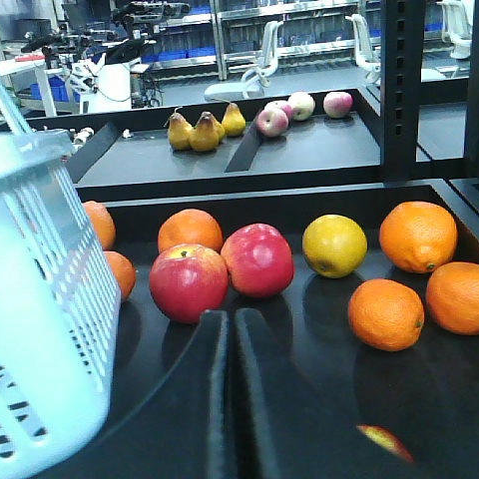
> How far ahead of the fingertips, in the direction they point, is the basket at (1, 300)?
About 131mm
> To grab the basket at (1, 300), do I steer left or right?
Left
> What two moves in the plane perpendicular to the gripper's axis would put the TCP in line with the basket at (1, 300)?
Left 117mm, down 59mm
